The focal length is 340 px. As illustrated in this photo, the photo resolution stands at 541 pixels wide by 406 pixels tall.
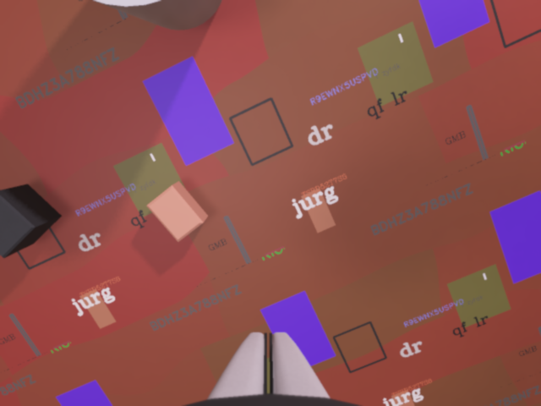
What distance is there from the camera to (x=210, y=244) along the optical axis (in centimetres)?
22.2

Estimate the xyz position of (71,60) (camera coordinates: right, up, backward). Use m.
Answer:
(-0.115, 0.082, -0.198)

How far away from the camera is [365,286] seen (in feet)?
0.75

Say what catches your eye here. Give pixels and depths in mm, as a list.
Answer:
- cube [23, 218]: 190 mm
- block [177, 211]: 198 mm

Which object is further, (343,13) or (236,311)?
(236,311)

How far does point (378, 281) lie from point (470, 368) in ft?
0.32

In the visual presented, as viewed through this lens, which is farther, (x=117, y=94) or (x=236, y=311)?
(x=236, y=311)

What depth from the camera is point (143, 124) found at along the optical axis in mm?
206

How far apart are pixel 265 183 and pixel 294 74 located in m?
0.07

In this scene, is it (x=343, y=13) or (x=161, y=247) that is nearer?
(x=343, y=13)

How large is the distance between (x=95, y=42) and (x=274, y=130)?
0.11m

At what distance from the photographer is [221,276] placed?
0.23 metres

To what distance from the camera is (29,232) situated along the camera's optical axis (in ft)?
0.63

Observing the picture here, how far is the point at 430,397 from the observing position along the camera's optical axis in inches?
9.78

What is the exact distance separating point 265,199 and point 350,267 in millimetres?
73

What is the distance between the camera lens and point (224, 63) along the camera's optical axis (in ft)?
0.65

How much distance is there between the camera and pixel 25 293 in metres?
0.23

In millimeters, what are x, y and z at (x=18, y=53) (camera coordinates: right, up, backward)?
(-145, 86, -197)
